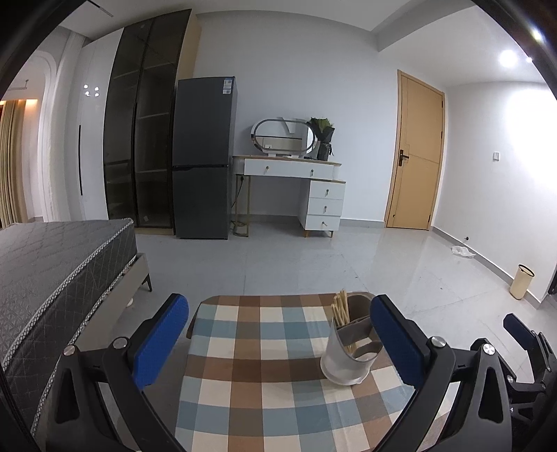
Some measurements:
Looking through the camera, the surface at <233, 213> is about 216.7 cm away.
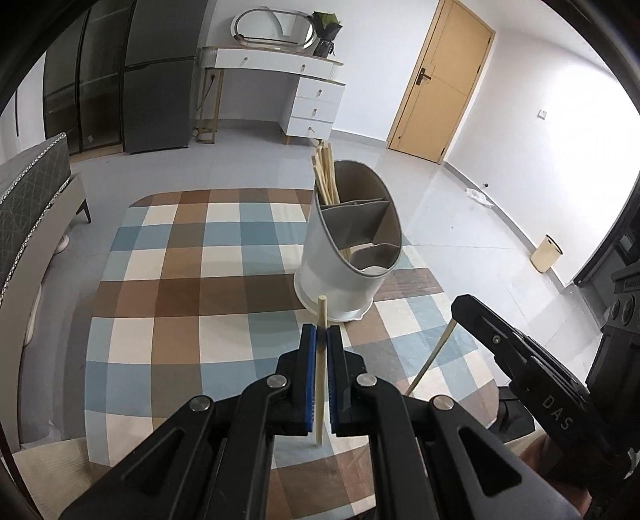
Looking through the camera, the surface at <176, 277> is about 30.1 cm away.
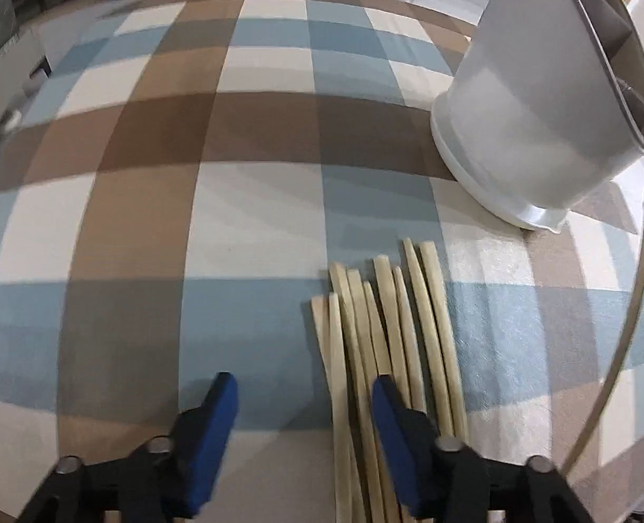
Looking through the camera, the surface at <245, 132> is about 16.5 cm away.
